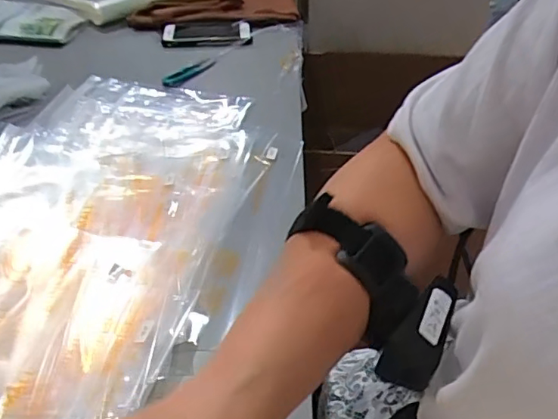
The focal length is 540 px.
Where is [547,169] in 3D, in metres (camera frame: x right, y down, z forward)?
(0.115, -0.017, 0.230)

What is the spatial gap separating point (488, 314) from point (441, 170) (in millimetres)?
113

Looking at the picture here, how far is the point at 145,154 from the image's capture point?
0.580 metres

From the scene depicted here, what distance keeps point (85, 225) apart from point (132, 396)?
18.5 cm

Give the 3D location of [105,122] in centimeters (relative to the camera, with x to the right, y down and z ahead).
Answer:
(-19.8, -10.0, 61.5)

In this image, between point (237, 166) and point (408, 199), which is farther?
point (237, 166)

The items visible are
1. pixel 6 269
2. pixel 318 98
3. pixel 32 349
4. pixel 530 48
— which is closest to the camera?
pixel 530 48

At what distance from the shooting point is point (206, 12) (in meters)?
0.868

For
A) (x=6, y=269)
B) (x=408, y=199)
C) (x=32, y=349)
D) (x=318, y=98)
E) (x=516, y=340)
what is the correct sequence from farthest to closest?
(x=318, y=98) > (x=6, y=269) > (x=32, y=349) > (x=408, y=199) > (x=516, y=340)

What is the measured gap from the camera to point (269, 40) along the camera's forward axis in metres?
0.823

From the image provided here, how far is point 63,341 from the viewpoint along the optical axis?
407 millimetres

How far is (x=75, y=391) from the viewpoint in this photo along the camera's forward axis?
37.6cm

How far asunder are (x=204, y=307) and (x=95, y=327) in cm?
8.4

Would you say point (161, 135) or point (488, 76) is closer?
point (488, 76)

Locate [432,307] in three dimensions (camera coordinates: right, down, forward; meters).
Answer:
(0.091, 0.058, 0.317)

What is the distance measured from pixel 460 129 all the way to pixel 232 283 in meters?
0.238

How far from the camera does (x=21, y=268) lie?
1.483ft

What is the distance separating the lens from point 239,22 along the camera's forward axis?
0.856 meters

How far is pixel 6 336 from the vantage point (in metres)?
0.405

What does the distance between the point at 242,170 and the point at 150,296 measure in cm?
19.2

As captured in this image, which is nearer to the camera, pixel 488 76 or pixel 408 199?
pixel 488 76

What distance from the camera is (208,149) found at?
1.970ft

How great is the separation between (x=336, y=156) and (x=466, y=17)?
743mm
